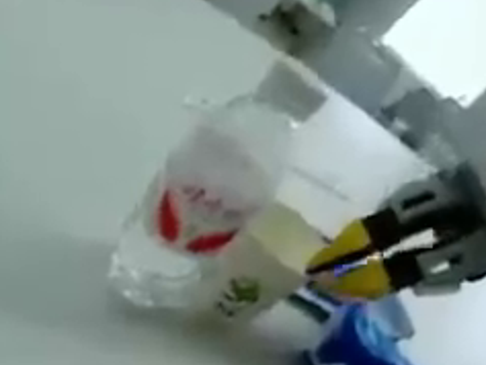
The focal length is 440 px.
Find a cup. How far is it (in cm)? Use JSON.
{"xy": [257, 271], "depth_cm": 27.4}
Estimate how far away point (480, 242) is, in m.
0.273
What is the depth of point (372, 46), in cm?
212.9
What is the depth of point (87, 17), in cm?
48.9
